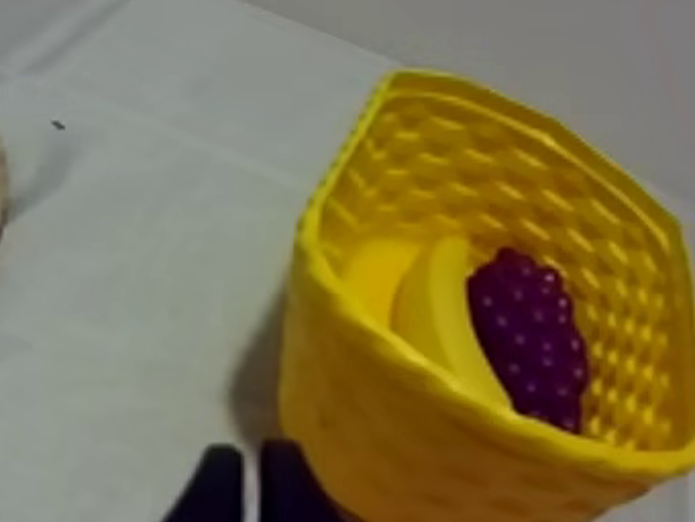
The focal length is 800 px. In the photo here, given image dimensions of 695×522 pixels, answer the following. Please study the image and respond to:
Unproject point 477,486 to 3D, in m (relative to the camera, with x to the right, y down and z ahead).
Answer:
(0.045, 0.077, 0.263)

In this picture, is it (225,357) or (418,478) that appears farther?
(225,357)

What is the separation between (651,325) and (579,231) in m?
0.074

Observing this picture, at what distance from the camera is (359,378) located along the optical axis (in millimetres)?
256

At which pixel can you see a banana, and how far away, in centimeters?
(416, 294), 39.3 centimeters

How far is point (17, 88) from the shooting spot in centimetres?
44.5

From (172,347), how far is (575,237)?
0.227 meters

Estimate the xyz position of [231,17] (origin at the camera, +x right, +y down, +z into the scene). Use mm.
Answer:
(-89, -192, 599)

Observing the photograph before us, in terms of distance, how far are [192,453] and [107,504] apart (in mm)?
44

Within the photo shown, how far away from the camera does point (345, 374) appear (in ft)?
0.853

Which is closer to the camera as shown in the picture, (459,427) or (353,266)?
(459,427)

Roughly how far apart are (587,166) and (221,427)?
0.772ft

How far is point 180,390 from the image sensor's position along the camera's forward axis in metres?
0.332

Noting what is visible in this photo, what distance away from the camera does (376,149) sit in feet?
1.296

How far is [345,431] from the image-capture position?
276 millimetres

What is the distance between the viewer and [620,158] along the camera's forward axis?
2.140ft

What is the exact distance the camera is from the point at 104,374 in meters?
0.324

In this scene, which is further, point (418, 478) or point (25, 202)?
point (25, 202)
